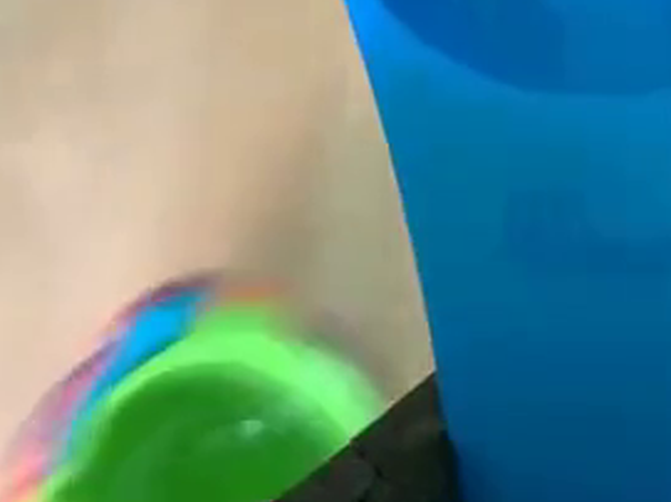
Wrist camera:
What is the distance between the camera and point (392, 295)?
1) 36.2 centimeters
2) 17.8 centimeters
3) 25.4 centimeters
3)
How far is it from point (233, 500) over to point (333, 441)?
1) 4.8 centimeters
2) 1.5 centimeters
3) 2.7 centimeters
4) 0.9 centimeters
3)
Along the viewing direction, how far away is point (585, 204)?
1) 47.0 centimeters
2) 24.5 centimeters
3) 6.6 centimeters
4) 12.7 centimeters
3)
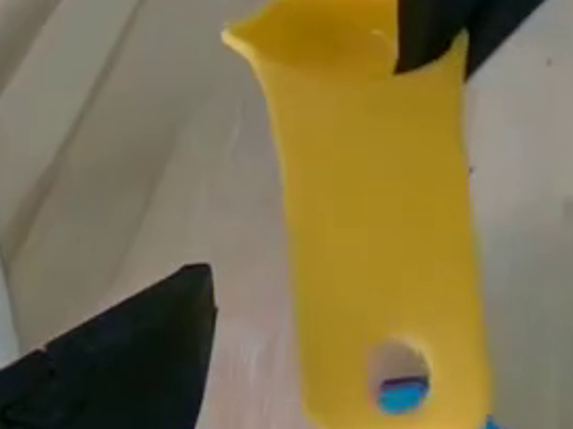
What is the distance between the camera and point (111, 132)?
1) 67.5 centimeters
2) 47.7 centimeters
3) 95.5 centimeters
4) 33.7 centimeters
4)
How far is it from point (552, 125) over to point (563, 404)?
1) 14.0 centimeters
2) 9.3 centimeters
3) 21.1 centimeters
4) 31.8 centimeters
1)
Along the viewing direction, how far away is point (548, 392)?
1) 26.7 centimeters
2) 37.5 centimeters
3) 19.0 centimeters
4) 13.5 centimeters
1)
